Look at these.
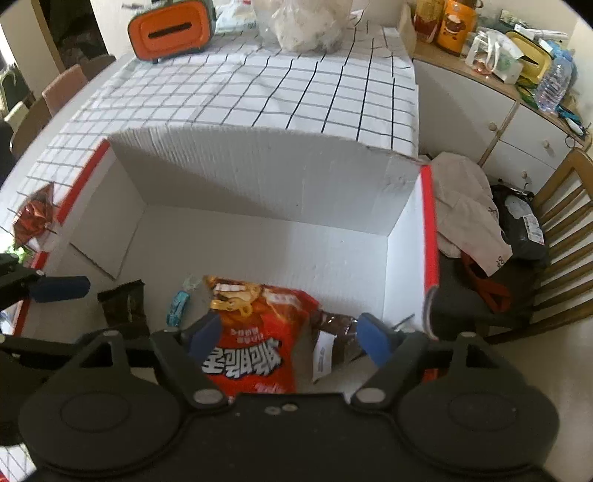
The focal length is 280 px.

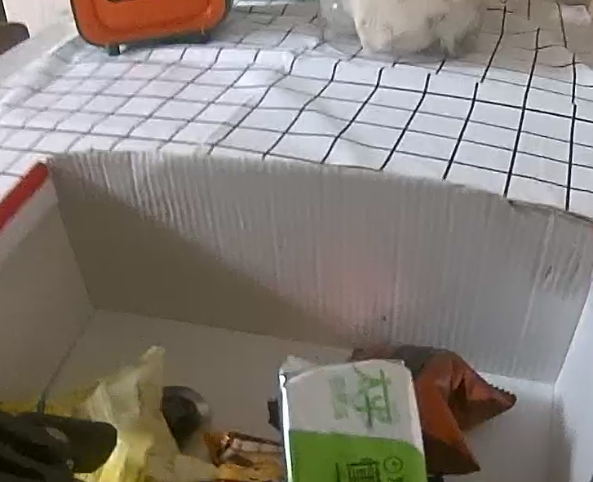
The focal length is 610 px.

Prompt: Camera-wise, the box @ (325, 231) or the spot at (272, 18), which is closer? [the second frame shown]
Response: The box @ (325, 231).

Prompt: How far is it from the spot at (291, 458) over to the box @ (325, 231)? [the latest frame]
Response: About 12.1 centimeters.

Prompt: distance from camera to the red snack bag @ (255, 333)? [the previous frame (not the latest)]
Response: About 19.7 centimeters.

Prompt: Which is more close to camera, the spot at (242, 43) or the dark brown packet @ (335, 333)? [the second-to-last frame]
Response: The dark brown packet @ (335, 333).

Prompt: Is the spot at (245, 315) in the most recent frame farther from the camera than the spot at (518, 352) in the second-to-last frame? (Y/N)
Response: N.

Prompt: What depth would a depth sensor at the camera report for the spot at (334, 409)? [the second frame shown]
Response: About 19.5 centimeters.

